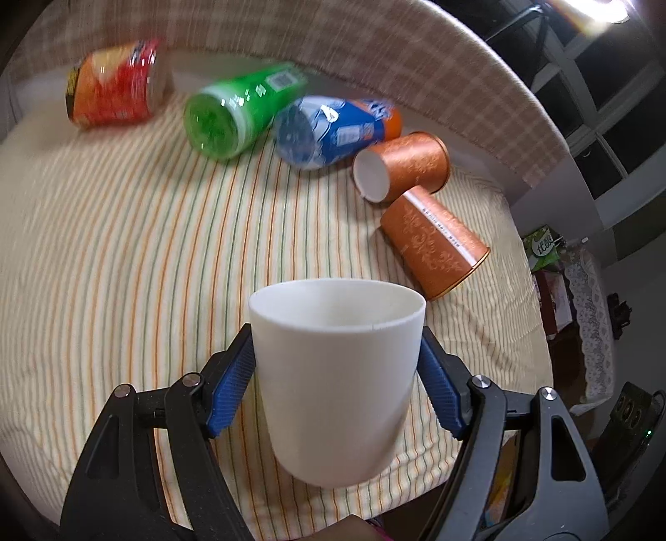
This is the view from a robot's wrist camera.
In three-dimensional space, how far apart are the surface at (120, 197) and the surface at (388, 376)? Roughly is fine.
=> 22 centimetres
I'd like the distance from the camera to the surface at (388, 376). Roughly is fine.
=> 8 centimetres
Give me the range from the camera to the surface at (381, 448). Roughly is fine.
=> 9 centimetres
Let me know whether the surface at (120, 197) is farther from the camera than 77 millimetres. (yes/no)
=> yes
